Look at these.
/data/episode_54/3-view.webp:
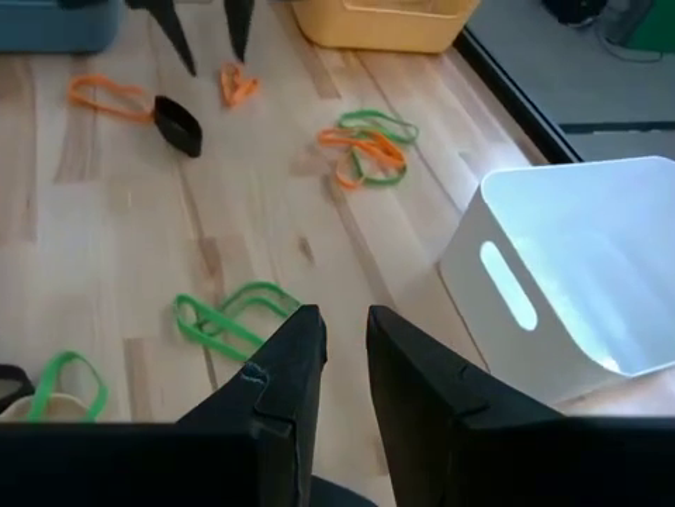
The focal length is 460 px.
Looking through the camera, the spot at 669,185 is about 36 centimeters away.
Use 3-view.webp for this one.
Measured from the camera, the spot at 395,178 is 39 centimeters away.
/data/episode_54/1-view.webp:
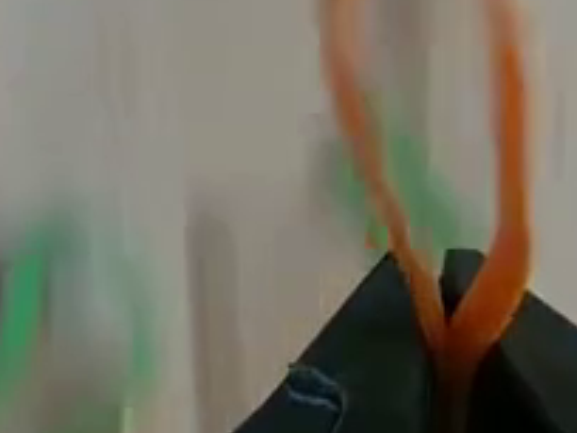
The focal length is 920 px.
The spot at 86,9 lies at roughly 23 centimeters from the camera.
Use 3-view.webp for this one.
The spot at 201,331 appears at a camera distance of 27 centimeters.
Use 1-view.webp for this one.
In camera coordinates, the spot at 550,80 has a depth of 24 centimeters.
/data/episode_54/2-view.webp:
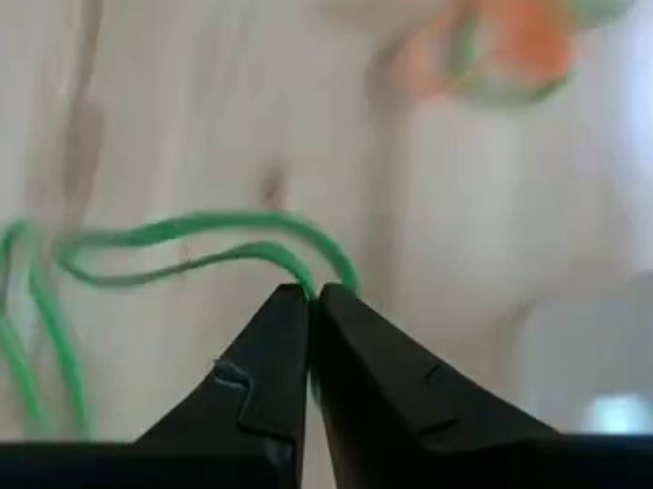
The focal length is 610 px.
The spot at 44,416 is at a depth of 18 centimeters.
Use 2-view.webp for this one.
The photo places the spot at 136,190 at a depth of 20 centimeters.
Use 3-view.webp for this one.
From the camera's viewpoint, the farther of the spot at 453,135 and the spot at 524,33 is the spot at 524,33.
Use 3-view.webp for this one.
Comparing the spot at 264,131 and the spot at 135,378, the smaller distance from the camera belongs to the spot at 135,378.
